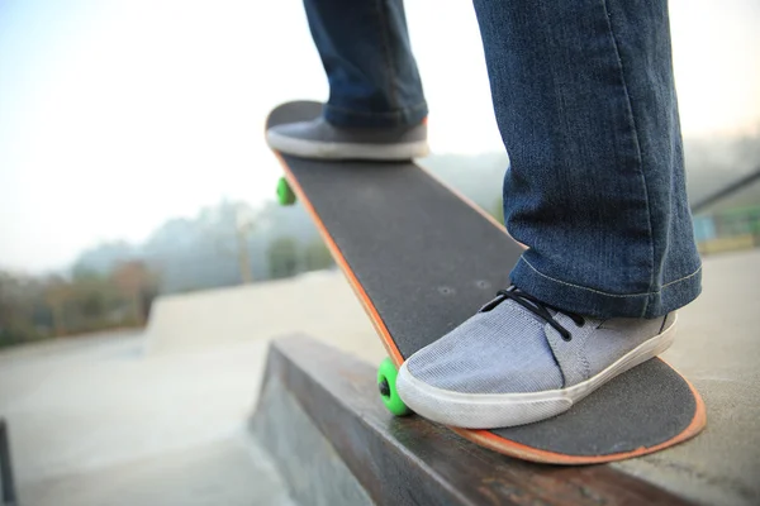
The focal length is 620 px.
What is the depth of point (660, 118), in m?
0.488
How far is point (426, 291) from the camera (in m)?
0.736
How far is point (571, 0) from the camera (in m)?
0.468
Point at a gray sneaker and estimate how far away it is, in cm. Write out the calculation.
Location: (523, 363)
Edges: (399, 388), (673, 330)
Span in pixels = sqrt((673 - 399)^2 + (388 - 330)^2) = 280 px
Physical span: about 23.1 cm
Depth = focal length * physical span / span in pixels = 620 * 23.1 / 280 = 51.1 cm
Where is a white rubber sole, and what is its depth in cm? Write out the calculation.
Location: (516, 402)
Edges: (417, 413), (670, 344)
Span in pixels = sqrt((670 - 417)^2 + (413 - 344)^2) = 262 px
Physical span: about 21.1 cm
Depth = focal length * physical span / span in pixels = 620 * 21.1 / 262 = 49.9 cm
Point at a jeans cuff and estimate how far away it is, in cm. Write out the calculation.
Location: (607, 300)
Edges: (513, 282), (696, 297)
Span in pixels = sqrt((696 - 513)^2 + (297 - 282)^2) = 184 px
Physical span: about 15.1 cm
Depth = focal length * physical span / span in pixels = 620 * 15.1 / 184 = 50.9 cm
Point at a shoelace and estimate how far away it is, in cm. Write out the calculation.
Location: (535, 309)
Edges: (497, 294), (582, 325)
Span in pixels = sqrt((582 - 497)^2 + (325 - 294)^2) = 90 px
Physical span: about 7.9 cm
Depth = focal length * physical span / span in pixels = 620 * 7.9 / 90 = 54.4 cm
